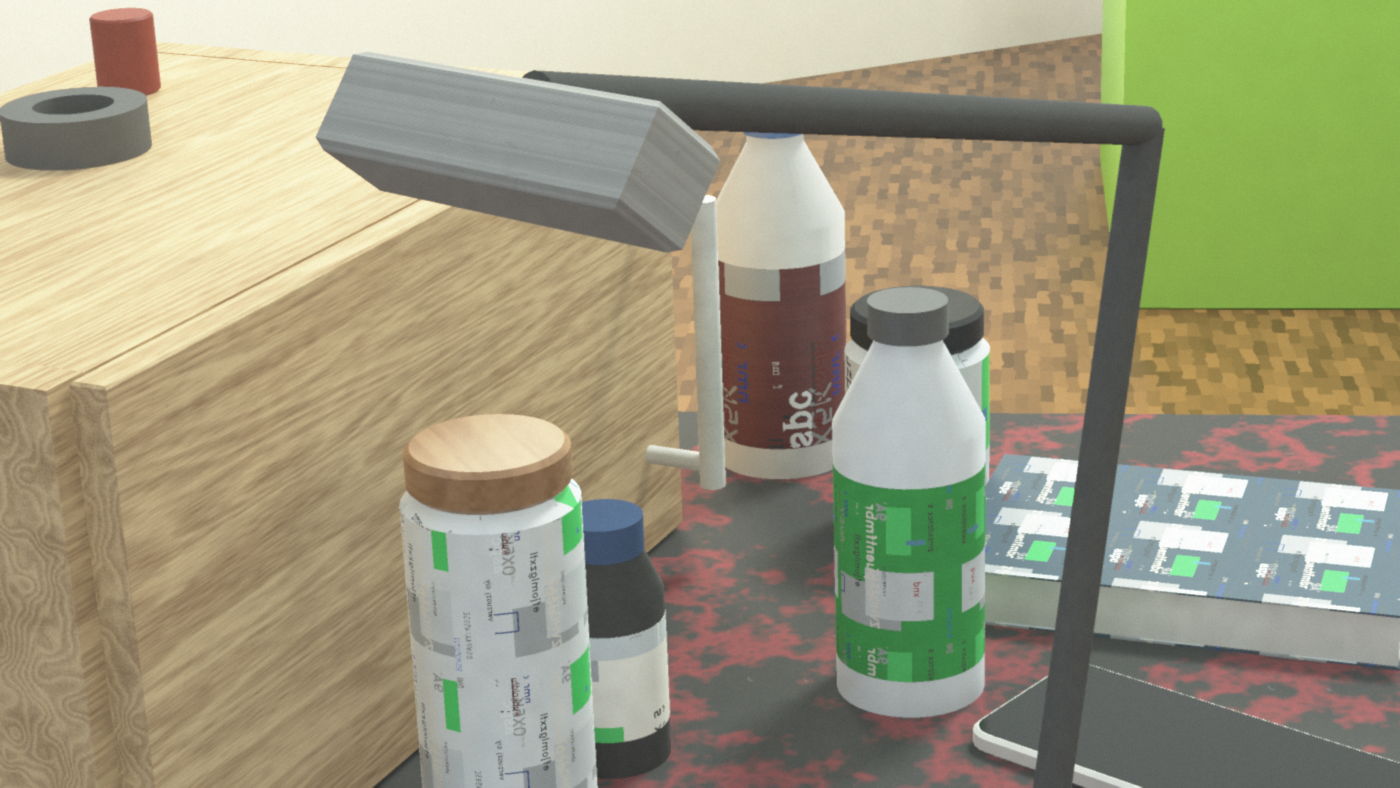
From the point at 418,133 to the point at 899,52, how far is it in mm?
4175

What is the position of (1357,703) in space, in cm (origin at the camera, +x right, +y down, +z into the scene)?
(25.0, 11.8, 99.6)

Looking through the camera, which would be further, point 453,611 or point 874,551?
point 874,551

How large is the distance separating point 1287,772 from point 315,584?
1.148ft

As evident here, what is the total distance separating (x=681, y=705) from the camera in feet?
3.33

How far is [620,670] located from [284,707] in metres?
0.12

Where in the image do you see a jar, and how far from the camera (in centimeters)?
[498,605], 84.9 centimeters

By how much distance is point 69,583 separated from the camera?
2.642ft

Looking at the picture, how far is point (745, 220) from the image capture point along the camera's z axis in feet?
3.89

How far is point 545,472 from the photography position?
84.5 cm

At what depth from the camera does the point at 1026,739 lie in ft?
3.15

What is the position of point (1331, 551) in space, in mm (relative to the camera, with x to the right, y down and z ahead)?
(258, 64, 1070)

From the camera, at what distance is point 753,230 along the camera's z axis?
118.4 cm

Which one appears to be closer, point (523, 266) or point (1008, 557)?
point (523, 266)

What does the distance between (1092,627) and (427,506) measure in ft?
0.71

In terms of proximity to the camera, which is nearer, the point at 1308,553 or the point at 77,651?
the point at 77,651

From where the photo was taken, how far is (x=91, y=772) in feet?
2.72

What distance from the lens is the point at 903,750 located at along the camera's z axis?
38.33 inches
